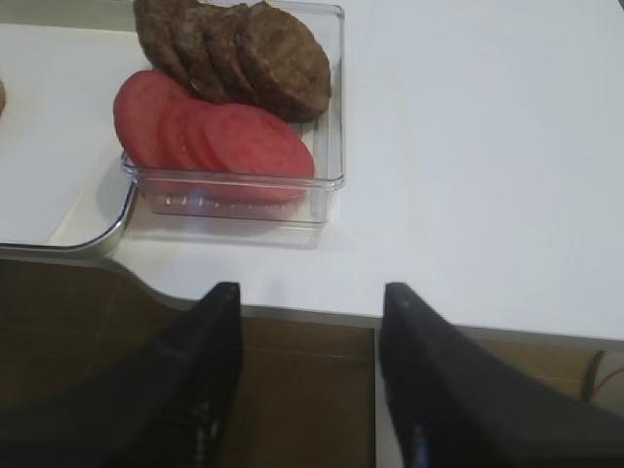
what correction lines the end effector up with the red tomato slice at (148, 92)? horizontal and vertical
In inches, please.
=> left: 4.1 inches, then up: 1.2 inches
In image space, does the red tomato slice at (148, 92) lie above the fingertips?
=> yes
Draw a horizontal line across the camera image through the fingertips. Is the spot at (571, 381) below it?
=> yes
